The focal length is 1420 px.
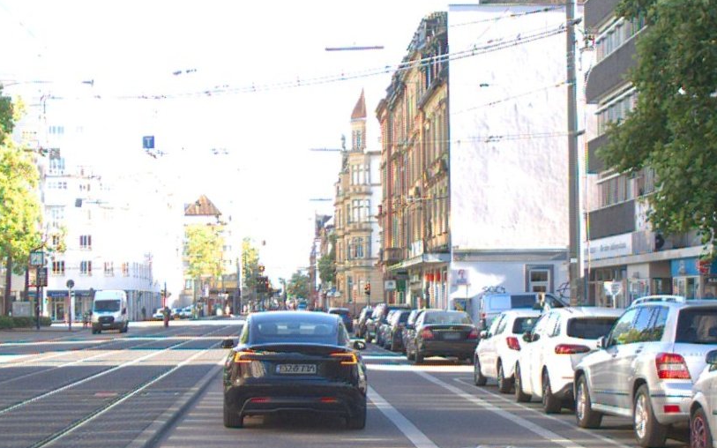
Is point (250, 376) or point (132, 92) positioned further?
point (132, 92)

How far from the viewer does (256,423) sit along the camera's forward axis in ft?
60.4

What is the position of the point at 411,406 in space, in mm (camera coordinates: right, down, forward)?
(806, 2638, 21474)

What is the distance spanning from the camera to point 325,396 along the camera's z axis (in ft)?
55.9

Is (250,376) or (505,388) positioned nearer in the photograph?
(250,376)

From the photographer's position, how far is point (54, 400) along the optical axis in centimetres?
2203

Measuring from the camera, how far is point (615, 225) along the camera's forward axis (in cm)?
5947

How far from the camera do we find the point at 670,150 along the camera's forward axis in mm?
26984

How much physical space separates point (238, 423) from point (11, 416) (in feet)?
11.7

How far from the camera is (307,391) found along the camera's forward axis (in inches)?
669

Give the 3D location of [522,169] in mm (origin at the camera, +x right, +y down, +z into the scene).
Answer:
(8212, -2552, 71795)

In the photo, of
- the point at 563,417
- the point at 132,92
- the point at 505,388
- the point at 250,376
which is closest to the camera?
the point at 250,376

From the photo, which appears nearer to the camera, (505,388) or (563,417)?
(563,417)

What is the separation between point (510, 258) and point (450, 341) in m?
32.2

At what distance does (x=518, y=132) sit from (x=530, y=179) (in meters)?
2.34

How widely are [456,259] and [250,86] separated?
3301cm

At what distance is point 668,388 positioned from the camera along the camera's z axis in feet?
51.3

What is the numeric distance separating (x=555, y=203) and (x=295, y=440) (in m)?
56.6

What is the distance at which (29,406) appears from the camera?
2089 centimetres

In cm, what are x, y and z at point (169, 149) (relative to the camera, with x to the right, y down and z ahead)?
(-523, -195, 3939)

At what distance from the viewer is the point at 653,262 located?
51.4 m

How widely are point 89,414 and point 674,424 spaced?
8.01m

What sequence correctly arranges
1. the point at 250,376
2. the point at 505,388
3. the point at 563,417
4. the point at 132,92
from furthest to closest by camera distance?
the point at 132,92
the point at 505,388
the point at 563,417
the point at 250,376
